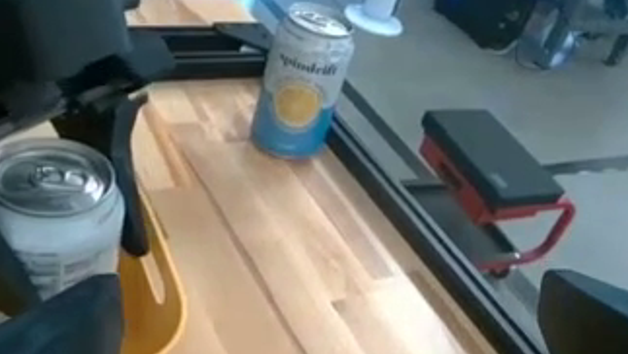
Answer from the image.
Q: What is the distance between the camera and point (135, 193) (millimetres)? Leave out the unit.
A: 310
Q: Range to point (315, 214) (millimetres)? Leave out the unit.
A: 508
Q: At what distance from the camera does point (582, 14) appear (millimetres)? Leave out the unit.
A: 3287
Q: Kindly provide the distance between point (315, 214) and point (582, 14). Give it in millimetres. Leave out the unit.
A: 3211
